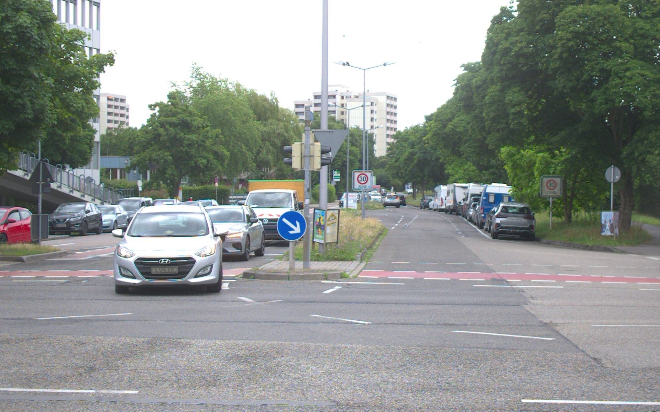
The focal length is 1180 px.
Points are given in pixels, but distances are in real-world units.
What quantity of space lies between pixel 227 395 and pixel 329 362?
196 centimetres

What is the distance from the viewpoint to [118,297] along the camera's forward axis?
718 inches

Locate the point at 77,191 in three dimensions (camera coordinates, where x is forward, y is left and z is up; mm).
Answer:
(66843, 14196, 590)

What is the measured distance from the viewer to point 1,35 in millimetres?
29147

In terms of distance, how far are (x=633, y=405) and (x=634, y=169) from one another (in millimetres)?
39531

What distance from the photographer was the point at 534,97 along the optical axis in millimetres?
44432

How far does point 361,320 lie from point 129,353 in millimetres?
4345

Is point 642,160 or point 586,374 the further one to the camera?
point 642,160

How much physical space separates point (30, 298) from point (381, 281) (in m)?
6.63

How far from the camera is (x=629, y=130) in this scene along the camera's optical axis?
152ft

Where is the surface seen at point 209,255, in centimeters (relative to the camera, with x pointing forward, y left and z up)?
(1952, 195, -88)

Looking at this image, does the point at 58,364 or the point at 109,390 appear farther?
the point at 58,364

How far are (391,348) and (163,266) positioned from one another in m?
8.38

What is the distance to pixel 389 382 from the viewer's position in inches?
368

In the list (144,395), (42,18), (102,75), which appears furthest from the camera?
(102,75)

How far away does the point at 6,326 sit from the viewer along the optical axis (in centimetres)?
1379

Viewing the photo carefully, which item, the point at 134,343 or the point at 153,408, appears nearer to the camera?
the point at 153,408

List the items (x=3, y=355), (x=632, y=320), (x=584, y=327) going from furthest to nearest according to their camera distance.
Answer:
(x=632, y=320) → (x=584, y=327) → (x=3, y=355)

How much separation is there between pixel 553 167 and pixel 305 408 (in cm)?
4819

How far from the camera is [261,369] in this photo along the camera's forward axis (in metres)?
10.1

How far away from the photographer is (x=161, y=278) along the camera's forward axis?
19303mm

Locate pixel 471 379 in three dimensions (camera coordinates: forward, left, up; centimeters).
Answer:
(956, -117, -143)

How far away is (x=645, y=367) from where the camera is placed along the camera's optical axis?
33.8 ft
